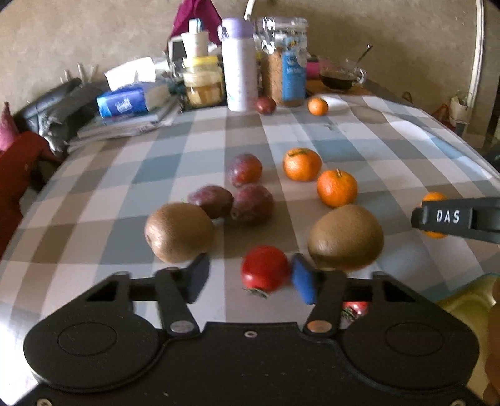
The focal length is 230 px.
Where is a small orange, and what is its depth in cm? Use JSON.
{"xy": [301, 162], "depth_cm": 24.3}
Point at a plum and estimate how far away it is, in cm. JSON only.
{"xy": [254, 202], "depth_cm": 20.0}
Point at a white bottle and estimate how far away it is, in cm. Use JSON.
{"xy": [235, 31], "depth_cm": 33.8}
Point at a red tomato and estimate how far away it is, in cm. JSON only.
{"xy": [266, 269], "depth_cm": 14.2}
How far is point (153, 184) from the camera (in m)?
0.278
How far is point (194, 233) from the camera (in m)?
0.173
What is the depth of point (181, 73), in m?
0.640
